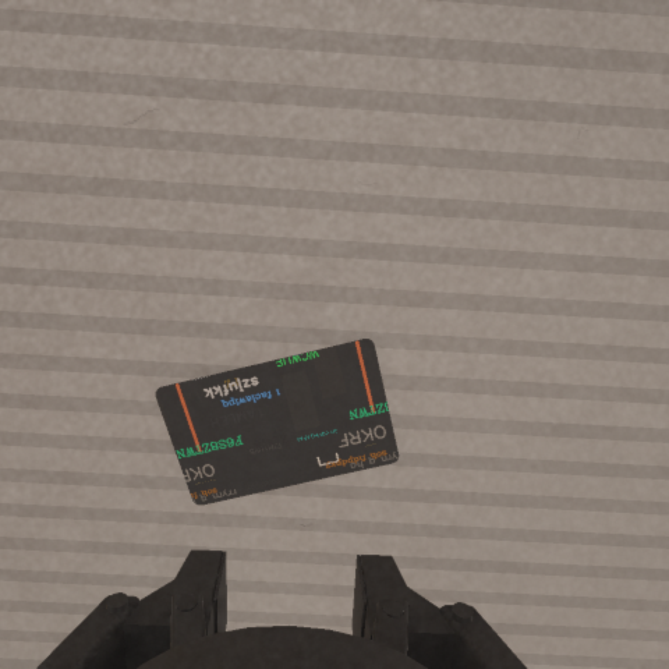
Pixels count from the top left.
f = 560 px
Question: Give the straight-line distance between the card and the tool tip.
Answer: roughly 8.0cm

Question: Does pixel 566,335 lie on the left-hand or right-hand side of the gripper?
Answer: right

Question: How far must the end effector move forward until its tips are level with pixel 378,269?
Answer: roughly 8.0cm

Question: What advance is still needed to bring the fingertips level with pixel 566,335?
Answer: roughly 8.1cm

